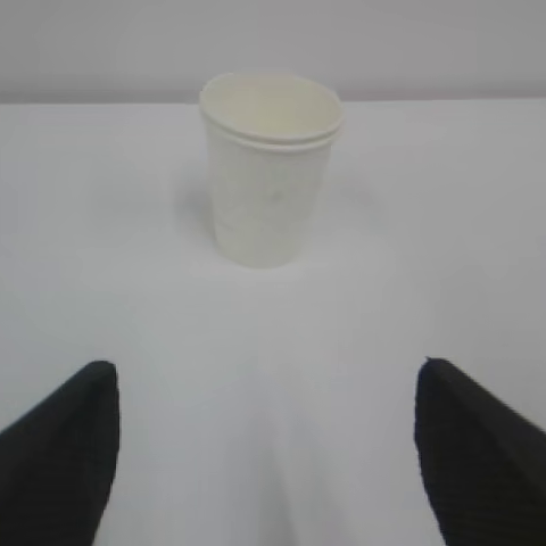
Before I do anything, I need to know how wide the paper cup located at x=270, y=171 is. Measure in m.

0.063 meters

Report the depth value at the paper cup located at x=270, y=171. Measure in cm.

27.1 centimeters

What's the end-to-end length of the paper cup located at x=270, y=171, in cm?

10.7 centimeters

